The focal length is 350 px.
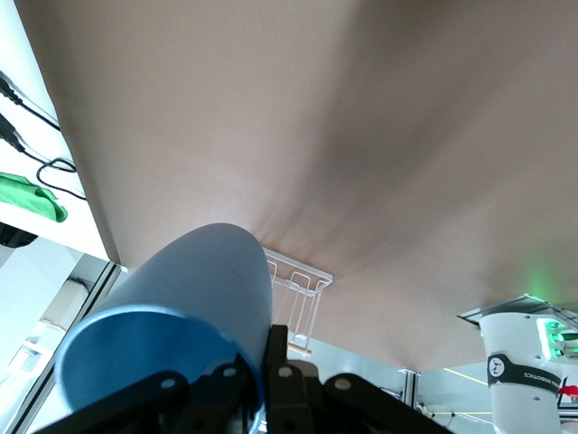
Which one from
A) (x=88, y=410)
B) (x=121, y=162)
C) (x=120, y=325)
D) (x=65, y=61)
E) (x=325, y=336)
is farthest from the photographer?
(x=325, y=336)

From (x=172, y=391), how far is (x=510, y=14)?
387 mm

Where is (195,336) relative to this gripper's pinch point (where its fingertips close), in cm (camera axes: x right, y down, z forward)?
(-4.4, 0.8, 3.7)

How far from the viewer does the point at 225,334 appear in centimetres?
12.3

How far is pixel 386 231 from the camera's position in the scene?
0.627m

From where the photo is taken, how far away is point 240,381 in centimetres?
11.4

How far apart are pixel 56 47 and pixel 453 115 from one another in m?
0.535

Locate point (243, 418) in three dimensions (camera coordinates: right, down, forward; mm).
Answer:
(-16, 65, 114)

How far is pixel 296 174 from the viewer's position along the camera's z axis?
1.861 feet

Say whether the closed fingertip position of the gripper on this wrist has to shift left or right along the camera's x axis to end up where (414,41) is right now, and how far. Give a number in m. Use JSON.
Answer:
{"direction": "right", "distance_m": 0.134}

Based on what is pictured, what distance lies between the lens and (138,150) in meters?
0.631

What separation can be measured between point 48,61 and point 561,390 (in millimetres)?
1081

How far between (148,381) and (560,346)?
2.710ft

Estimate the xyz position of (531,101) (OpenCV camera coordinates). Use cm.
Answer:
(25.5, -12.4, 36.7)

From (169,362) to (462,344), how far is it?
993mm

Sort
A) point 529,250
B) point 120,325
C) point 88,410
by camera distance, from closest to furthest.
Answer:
point 88,410
point 120,325
point 529,250

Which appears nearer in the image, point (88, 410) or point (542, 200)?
point (88, 410)

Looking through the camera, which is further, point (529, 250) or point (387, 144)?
point (529, 250)

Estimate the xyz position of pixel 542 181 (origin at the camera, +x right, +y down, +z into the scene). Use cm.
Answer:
(32.5, -4.8, 44.8)

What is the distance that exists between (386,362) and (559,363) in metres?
0.727

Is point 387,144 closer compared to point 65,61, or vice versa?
point 387,144

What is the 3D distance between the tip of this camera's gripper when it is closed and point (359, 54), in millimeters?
329

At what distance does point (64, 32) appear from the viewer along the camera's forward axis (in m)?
0.456

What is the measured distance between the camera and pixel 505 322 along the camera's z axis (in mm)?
733

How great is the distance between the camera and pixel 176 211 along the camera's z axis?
781 mm

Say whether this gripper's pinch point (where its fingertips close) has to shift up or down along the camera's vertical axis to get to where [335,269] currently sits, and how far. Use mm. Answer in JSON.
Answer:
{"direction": "down", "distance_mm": 58}

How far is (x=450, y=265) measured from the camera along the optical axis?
663 mm
